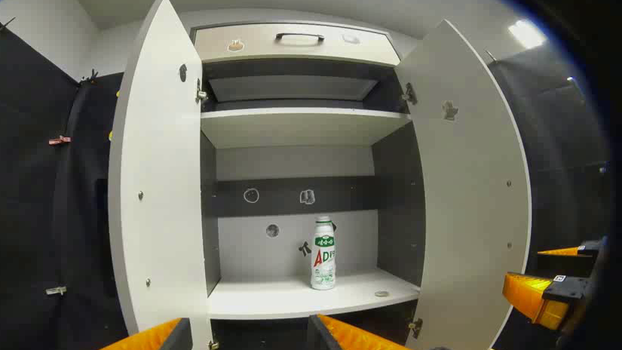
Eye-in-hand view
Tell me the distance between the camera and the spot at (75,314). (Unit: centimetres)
approximately 46.1 centimetres

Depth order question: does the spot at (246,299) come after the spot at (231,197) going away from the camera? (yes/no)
no

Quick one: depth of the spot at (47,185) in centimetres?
approximately 51.2 centimetres

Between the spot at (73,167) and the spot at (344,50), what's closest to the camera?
the spot at (344,50)

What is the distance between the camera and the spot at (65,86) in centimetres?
approximately 60.2 centimetres

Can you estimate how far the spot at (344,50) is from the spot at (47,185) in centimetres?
approximately 115.8 centimetres

